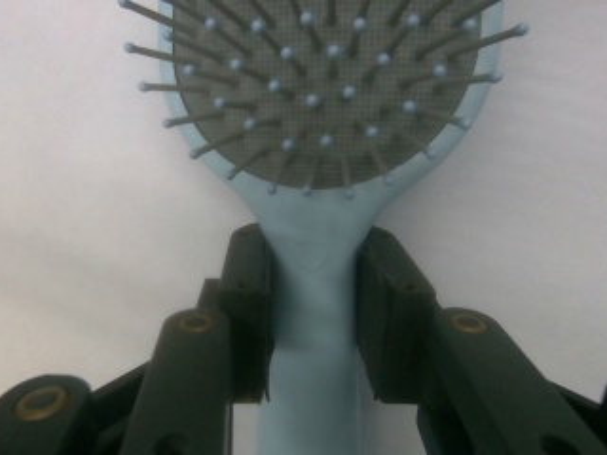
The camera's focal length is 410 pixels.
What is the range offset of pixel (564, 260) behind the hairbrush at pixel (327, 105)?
42 millimeters.

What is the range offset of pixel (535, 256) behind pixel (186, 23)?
42 millimeters.

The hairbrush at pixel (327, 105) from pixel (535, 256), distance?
80 millimeters.

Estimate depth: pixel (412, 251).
123 millimeters.

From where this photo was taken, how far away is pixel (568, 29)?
116 millimeters.

